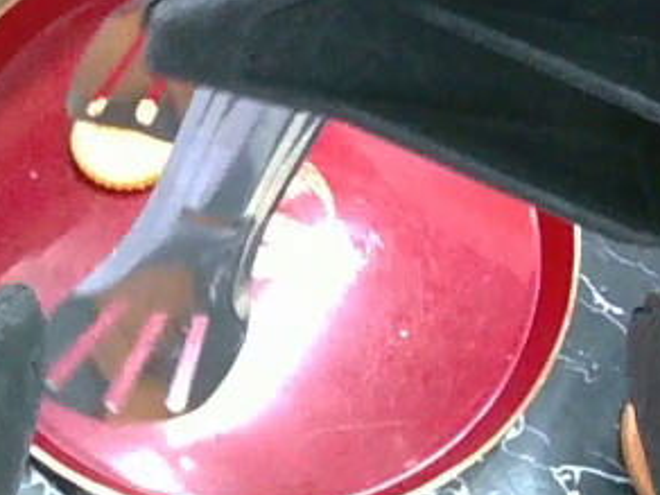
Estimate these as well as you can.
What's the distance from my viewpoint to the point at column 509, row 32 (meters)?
About 0.120 m from the camera.
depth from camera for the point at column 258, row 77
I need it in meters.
0.129 m, roughly.
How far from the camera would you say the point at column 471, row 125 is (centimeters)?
13.8 cm.
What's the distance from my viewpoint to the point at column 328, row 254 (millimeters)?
Depth: 460 mm.
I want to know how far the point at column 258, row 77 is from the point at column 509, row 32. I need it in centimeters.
The distance is about 3.3 cm.
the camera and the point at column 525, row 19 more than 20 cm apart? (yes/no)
no
